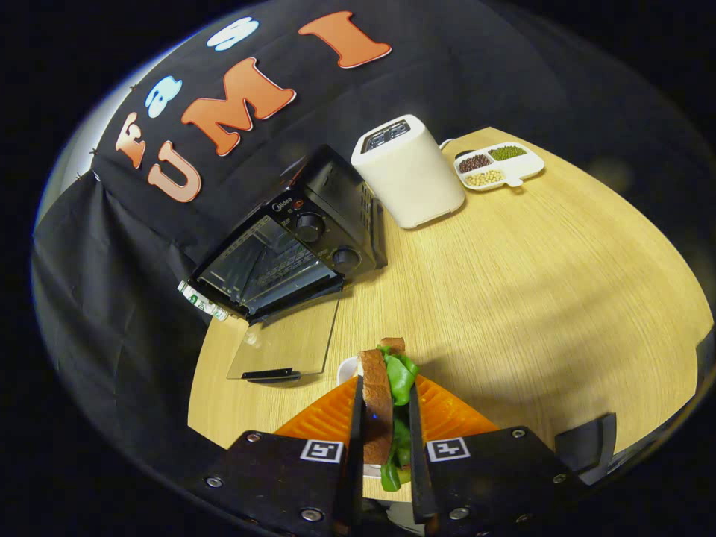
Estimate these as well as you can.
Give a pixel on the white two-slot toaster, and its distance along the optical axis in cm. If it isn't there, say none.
(409, 171), 28 centimetres
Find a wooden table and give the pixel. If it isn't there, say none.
(532, 298)
